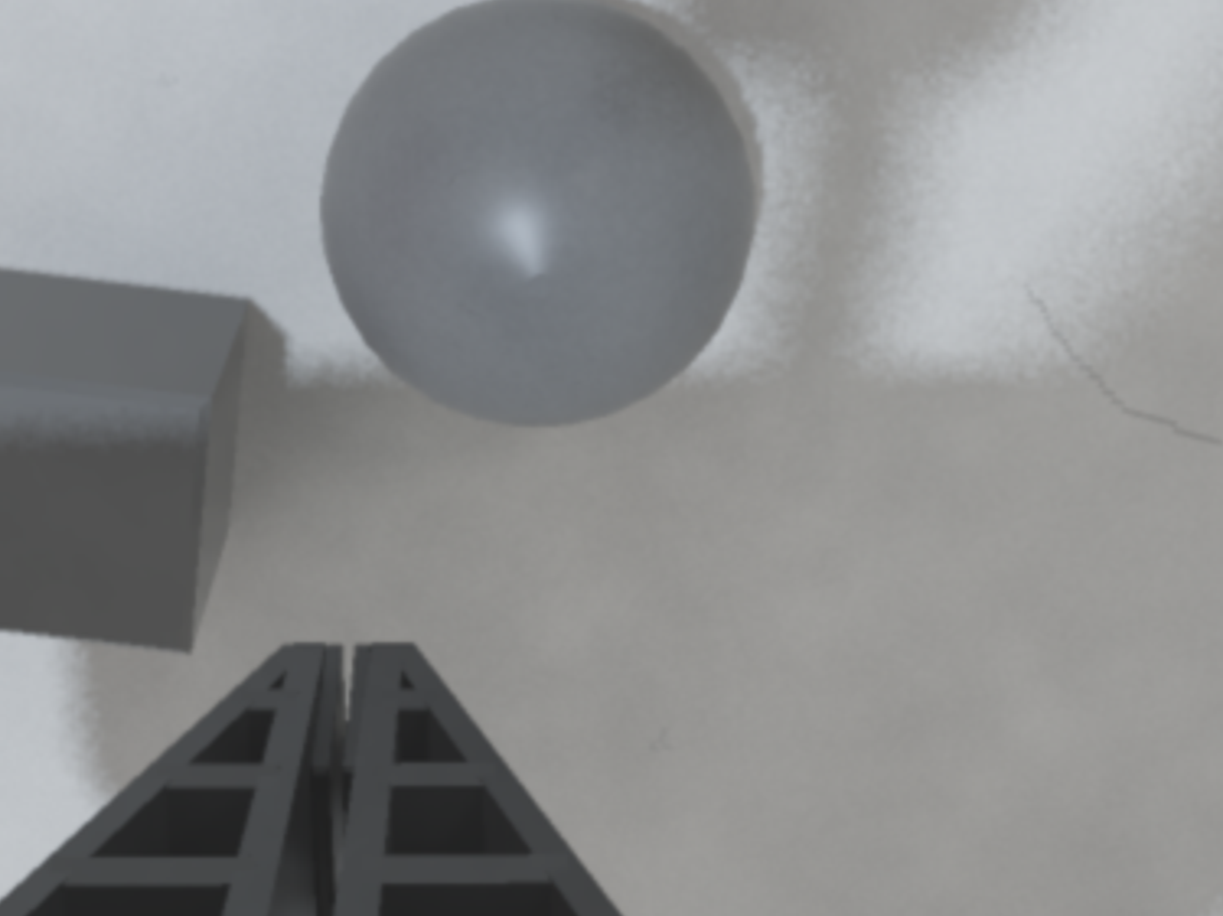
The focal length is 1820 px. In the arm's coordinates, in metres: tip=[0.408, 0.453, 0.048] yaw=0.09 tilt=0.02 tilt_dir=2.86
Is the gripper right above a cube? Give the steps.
Cube: at (73, 461)
Going straight down, the gripper lands at: (395, 409)
Offset right in the picture ≈ -0.031 m
Offset up in the picture ≈ 0.007 m (measured parallel to the ground, though from here the point appears below the landing spot)
Picture right, in the arm's axes = (cos(yaw), sin(yaw)) = (cos(0.09), sin(0.09)) = (0.996, 0.090)
Picture up, in the arm's axes = (-sin(yaw), cos(yaw)) = (-0.090, 0.996)
Move = offset right × picture right + offset up × picture up = -0.031 × (0.996, 0.090) + 0.007 × (-0.090, 0.996) = (-0.032, 0.004) m
Target = tip + move = (0.408, 0.453) + (-0.032, 0.004) = (0.376, 0.457) m
Length of the move = √((-0.032)² + 0.004²) = 0.032 m
Lined up (within 0.02 m)? 0.032 ≥ 0.02, so no
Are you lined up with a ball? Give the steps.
Ball: at (536, 210)
Going straight down, the gripper lands at: (395, 409)
Offset right in the picture ≈ 0.015 m
Offset up in the picture ≈ 0.037 m
Picture right, in the arm's axes = (cos(yaw), sin(yaw)) = (cos(0.09), sin(0.09)) = (0.996, 0.090)
Picture up, in the arm's axes = (-sin(yaw), cos(yaw)) = (-0.090, 0.996)
Move = offset right × picture right + offset up × picture up = 0.015 × (0.996, 0.090) + 0.037 × (-0.090, 0.996) = (0.012, 0.038) m
Target = tip + move = (0.408, 0.453) + (0.012, 0.038) = (0.420, 0.491) m
Length of the move = √(0.012² + 0.038²) = 0.040 m
Lined up (within 0.02 m)? 0.040 ≥ 0.02, so no
